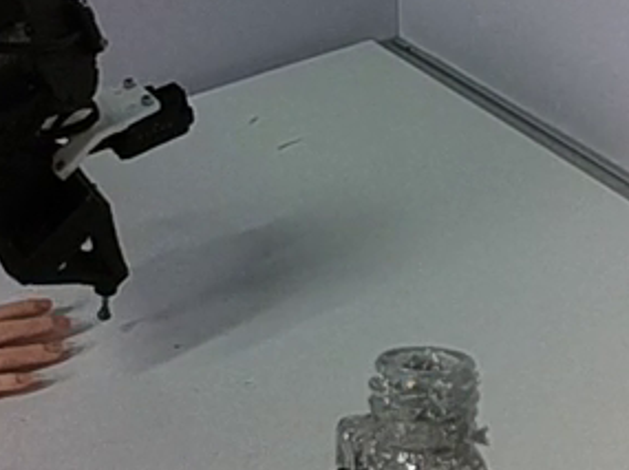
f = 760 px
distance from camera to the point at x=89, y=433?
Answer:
about 46.5 centimeters
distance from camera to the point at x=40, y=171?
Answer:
about 39.6 centimeters
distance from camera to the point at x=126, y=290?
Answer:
about 56.9 centimeters
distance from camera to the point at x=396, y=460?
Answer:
about 8.4 centimeters
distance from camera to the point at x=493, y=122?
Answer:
about 71.4 centimeters
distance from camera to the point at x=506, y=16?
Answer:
about 71.8 centimeters
